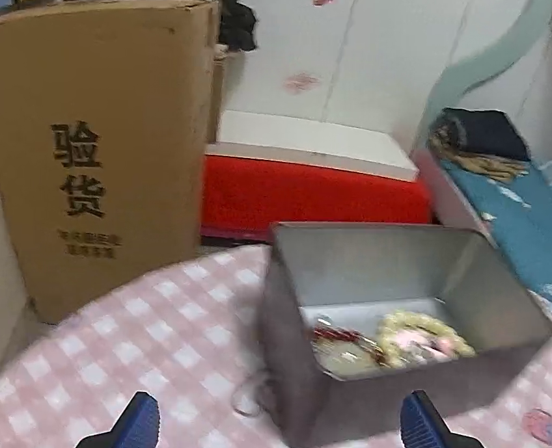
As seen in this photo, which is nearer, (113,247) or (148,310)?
(148,310)

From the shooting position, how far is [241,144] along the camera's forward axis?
47.95 inches

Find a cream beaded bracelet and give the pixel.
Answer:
(418, 336)

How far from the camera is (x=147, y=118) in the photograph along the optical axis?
2.351ft

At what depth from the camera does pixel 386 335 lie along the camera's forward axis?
0.782ft

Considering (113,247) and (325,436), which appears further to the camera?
(113,247)

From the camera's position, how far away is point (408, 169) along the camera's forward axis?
1.276m

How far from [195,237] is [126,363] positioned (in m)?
0.901

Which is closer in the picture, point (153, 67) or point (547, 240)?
point (153, 67)

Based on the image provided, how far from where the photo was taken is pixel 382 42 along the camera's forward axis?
1.332 metres

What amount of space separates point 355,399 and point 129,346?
0.132m

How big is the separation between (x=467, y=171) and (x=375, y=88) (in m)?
0.459

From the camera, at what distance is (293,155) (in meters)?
1.242

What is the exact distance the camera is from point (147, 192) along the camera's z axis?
81.2 centimetres

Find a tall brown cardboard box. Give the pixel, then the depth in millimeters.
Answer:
(99, 151), 745 millimeters

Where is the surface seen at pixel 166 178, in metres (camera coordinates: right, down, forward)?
(-0.221, -0.097, 0.801)

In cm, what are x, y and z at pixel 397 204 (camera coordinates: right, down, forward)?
(39.9, -7.2, 129.5)

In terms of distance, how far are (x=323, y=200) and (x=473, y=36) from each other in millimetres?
891

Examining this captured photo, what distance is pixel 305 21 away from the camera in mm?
1291
